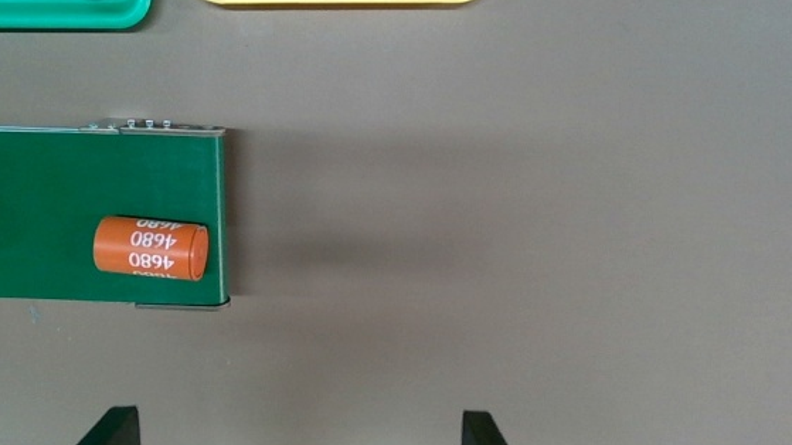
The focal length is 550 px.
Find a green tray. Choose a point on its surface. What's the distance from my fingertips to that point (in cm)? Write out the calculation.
Where the fingertips would meet: at (306, 424), depth ≈ 16.4 cm
Green tray: at (37, 187), depth ≈ 45.0 cm
Forward = object depth − fingertip depth = 45.0 − 16.4 = 28.6 cm
Right of the fingertips ≈ -24.1 cm
Down from the fingertips ≈ -9.0 cm
Total distance = √(forward² + right² + down²) = √(28.6² + (-24.1)² + (-9.0)²) = 38.5 cm
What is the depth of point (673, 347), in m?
0.573
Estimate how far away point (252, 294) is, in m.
0.554
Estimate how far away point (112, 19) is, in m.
0.450
